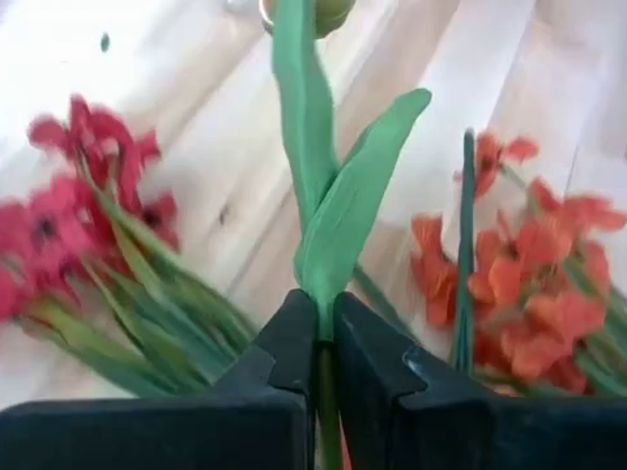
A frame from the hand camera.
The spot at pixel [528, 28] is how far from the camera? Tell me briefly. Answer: Close to 274 mm.
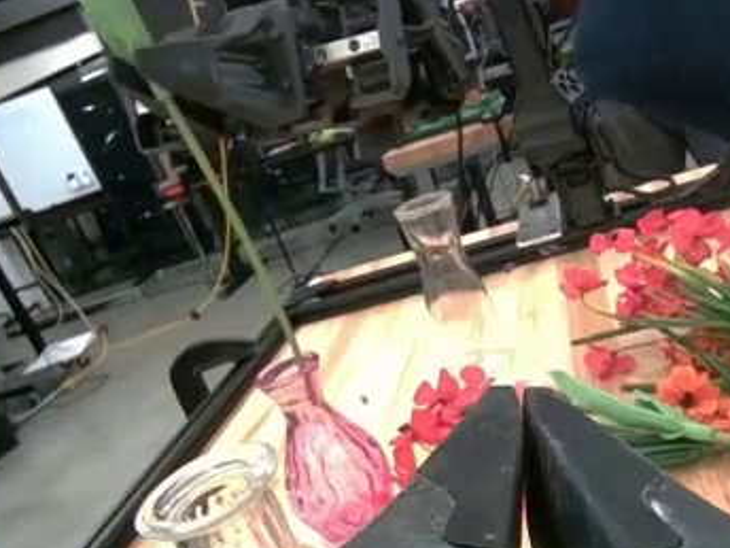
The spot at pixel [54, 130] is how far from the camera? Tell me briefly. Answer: Close to 5050 mm.
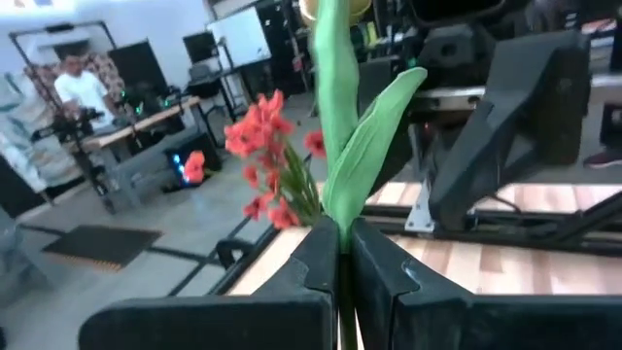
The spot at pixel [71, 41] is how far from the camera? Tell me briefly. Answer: Close to 3578 mm.
